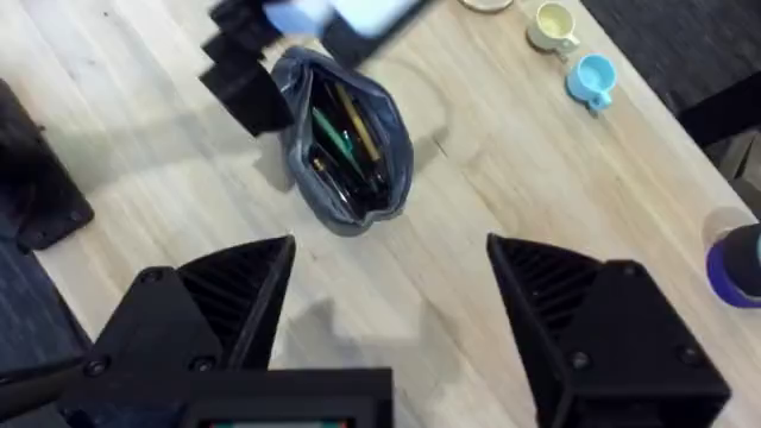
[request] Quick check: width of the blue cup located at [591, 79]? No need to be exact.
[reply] 6 centimeters.
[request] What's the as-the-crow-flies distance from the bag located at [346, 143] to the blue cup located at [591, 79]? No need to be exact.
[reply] 35 centimeters.
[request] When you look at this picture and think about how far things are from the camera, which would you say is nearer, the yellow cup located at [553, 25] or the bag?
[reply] The bag.
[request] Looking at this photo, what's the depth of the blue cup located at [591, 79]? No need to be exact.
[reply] 59 centimeters.
